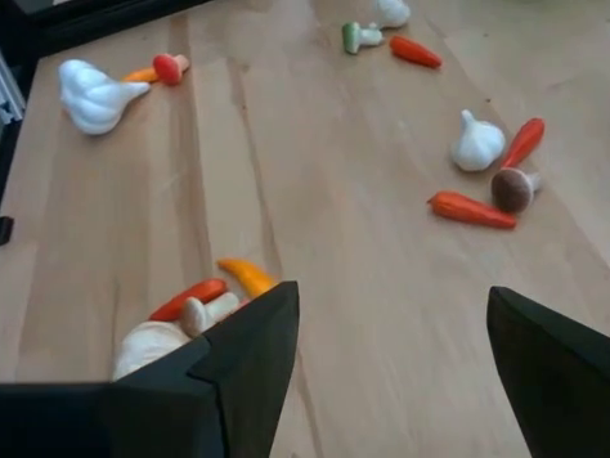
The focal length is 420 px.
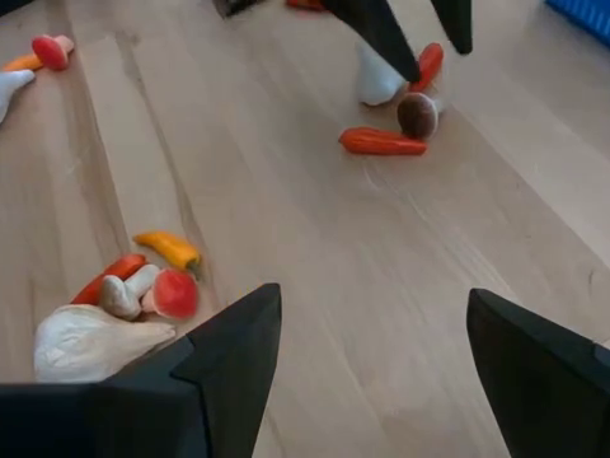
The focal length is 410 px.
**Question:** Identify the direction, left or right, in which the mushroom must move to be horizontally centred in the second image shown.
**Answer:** Right

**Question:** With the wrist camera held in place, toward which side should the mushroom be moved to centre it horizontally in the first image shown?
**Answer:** Left

